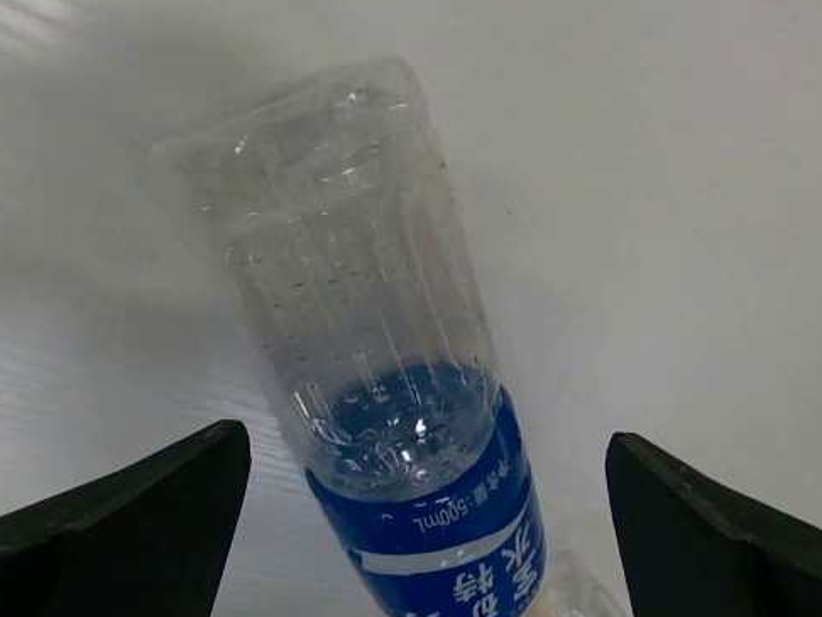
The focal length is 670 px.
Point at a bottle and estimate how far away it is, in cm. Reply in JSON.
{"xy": [320, 198], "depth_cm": 19.2}
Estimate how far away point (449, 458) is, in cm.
17.6
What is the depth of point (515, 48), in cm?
20.0
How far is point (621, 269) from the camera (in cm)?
25.1
